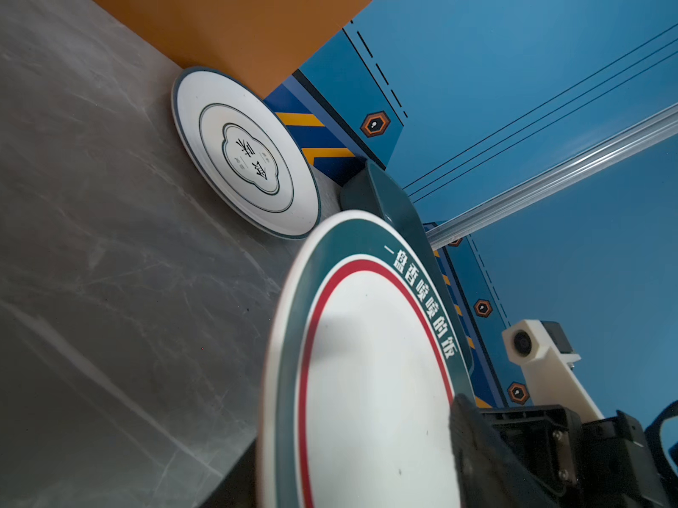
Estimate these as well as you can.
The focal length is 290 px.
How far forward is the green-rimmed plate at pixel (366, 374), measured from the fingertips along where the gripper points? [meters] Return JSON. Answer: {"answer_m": 0.029}
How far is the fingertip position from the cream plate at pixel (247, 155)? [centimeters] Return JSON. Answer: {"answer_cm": 28.3}
